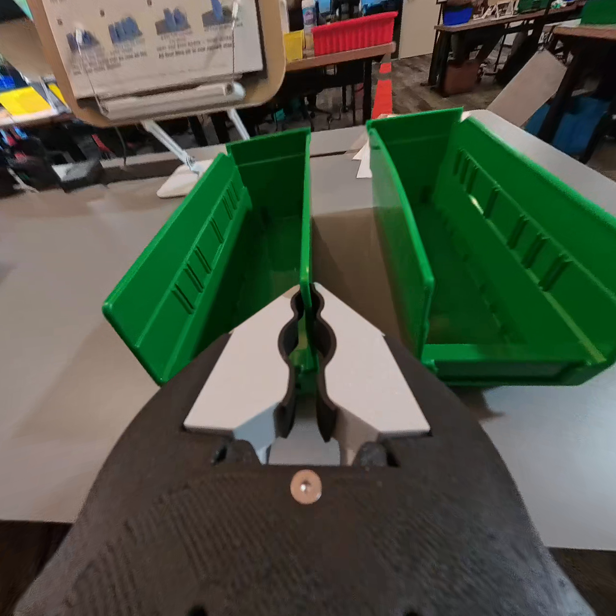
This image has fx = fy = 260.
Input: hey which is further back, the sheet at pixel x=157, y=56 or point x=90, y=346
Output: sheet at pixel x=157, y=56
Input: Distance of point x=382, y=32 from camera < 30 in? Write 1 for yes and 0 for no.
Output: 0
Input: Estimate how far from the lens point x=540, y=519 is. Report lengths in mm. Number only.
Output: 136
